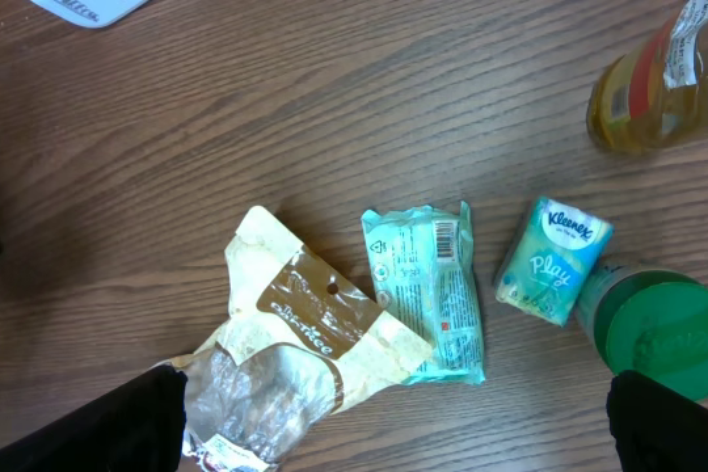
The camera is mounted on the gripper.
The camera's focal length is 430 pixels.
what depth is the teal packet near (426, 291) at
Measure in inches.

Looks like 11.5 inches.

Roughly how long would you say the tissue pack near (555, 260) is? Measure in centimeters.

About 7.4 centimeters, I think.

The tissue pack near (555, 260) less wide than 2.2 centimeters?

no

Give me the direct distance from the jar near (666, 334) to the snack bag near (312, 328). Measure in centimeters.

I get 20.7 centimeters.

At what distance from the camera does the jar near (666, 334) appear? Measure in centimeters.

The jar near (666, 334) sits about 21.3 centimeters away.

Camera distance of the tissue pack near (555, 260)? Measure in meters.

It's about 0.272 meters away.

